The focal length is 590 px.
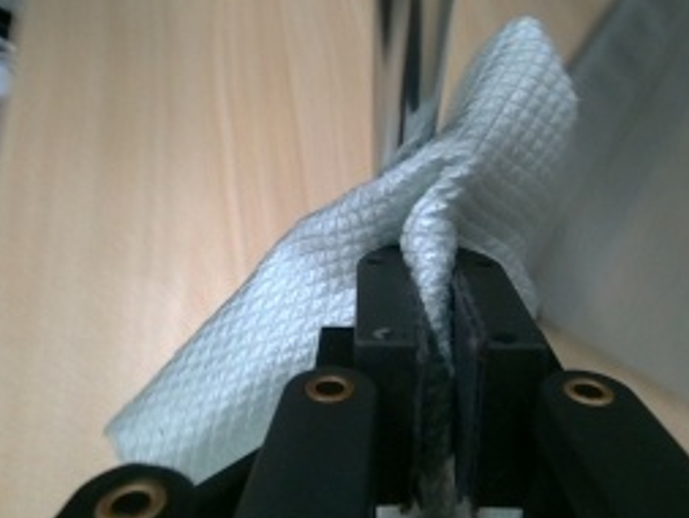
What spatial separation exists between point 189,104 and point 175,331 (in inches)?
3.36

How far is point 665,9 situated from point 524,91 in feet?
0.491

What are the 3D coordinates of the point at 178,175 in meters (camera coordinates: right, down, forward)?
(-0.054, -0.027, 0.194)

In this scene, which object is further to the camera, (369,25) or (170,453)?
(369,25)

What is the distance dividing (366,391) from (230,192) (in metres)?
0.132

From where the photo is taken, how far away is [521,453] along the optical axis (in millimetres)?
74

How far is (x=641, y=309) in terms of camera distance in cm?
16.2

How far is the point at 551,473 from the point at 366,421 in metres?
0.023

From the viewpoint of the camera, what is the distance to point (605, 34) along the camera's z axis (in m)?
0.214

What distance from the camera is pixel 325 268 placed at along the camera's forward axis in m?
0.115

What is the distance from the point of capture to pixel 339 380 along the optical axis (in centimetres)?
7.1

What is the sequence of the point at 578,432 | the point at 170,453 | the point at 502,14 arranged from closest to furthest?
the point at 578,432, the point at 170,453, the point at 502,14

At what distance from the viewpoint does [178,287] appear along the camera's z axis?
0.573ft

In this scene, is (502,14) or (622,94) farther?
(502,14)

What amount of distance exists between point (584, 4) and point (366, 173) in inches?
4.53

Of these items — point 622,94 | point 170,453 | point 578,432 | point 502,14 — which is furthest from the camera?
point 502,14

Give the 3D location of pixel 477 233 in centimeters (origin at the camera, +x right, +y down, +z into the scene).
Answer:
(2.7, -0.5, 12.0)

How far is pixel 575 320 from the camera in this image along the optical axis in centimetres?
16.2

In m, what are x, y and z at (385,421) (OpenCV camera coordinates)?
(0.005, 0.021, 0.076)

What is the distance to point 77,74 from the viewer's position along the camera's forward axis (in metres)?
0.220

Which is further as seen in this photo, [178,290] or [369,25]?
[369,25]

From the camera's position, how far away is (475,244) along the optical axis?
0.121 metres

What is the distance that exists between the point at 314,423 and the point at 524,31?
0.092 metres
